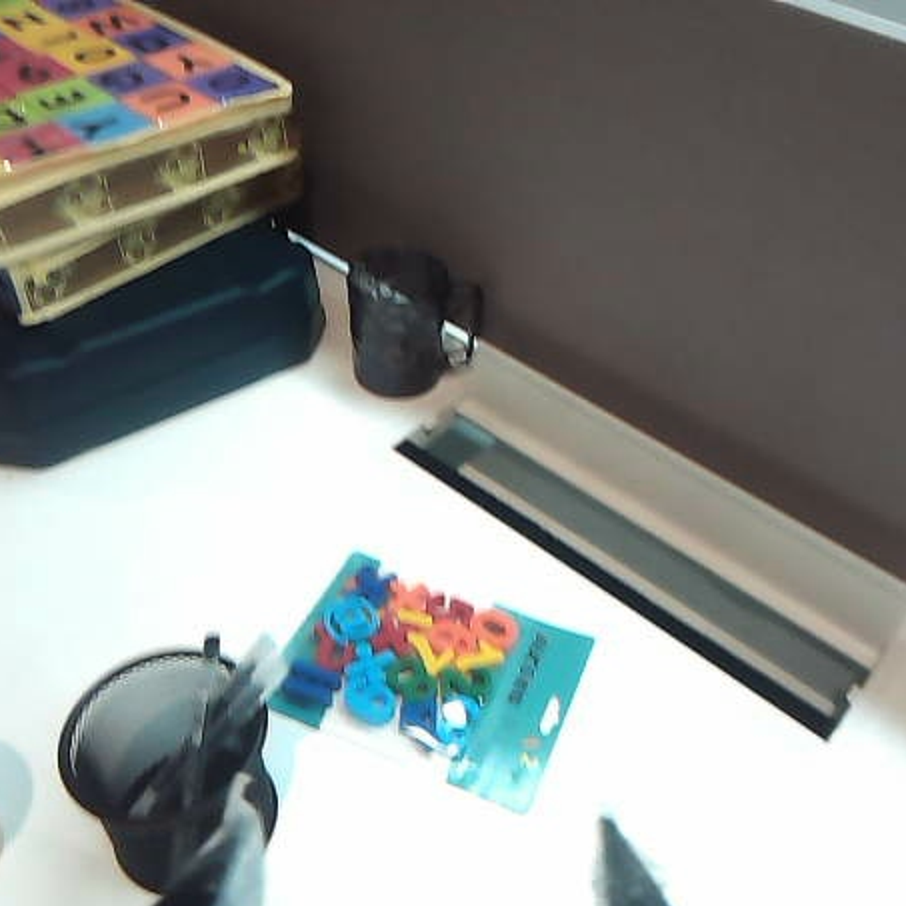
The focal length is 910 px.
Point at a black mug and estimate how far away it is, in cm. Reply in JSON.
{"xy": [409, 309], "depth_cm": 68.7}
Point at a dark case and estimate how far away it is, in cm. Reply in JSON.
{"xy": [227, 315], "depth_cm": 67.5}
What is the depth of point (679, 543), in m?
0.66
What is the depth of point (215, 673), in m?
0.45
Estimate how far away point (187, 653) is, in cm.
45.0
